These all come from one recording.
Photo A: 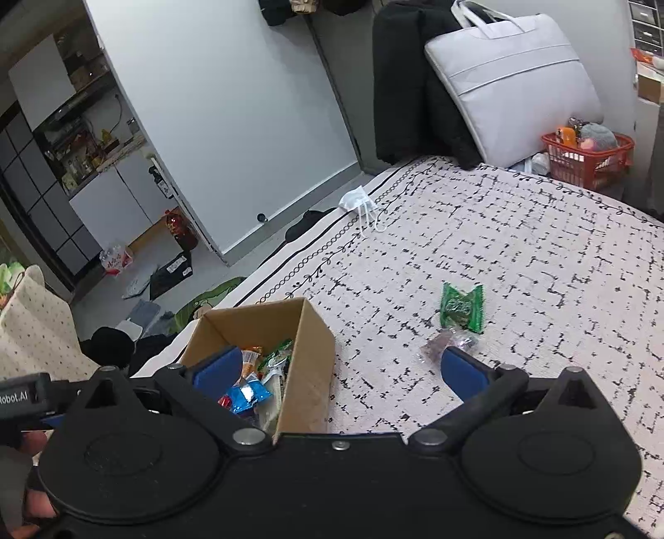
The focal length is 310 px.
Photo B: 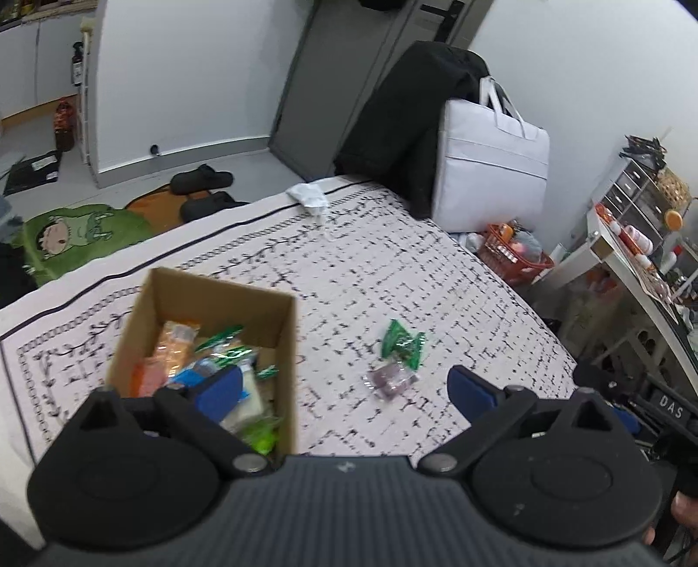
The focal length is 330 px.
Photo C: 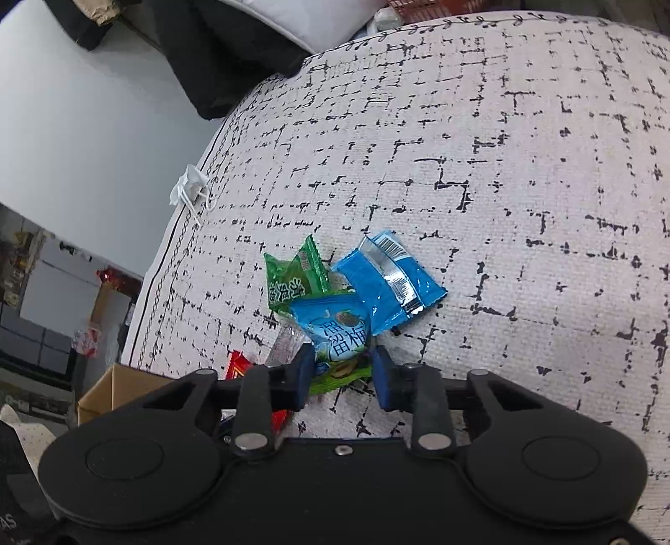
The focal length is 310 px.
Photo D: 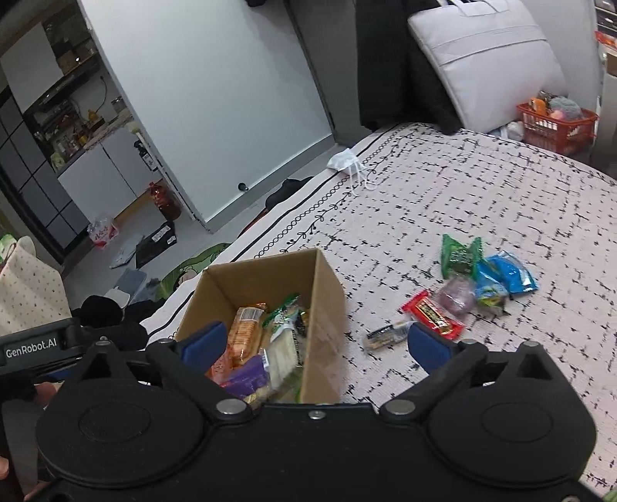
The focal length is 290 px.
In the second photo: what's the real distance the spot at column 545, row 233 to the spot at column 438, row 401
~80.4 cm
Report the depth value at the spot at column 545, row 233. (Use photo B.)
~90.1 cm
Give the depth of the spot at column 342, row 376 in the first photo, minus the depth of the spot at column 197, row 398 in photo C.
28.0 cm
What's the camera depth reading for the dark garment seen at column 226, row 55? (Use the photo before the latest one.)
~36.6 cm
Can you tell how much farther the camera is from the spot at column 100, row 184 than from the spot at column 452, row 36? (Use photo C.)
~75.0 cm
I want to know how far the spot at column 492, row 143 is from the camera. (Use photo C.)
~18.0 cm
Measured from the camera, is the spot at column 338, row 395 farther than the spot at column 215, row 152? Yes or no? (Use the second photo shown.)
No
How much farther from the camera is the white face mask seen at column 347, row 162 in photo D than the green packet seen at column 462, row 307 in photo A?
18.3 cm
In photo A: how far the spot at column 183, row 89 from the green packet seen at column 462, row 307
~137.7 cm
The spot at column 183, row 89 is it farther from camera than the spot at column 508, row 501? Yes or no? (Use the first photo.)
Yes
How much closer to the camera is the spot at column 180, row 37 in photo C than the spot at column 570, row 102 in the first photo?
11.8 cm
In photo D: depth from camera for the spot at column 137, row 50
~84.4 cm
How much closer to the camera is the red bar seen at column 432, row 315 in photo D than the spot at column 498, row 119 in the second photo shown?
31.9 cm
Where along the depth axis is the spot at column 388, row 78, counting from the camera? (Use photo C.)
~26.9 cm
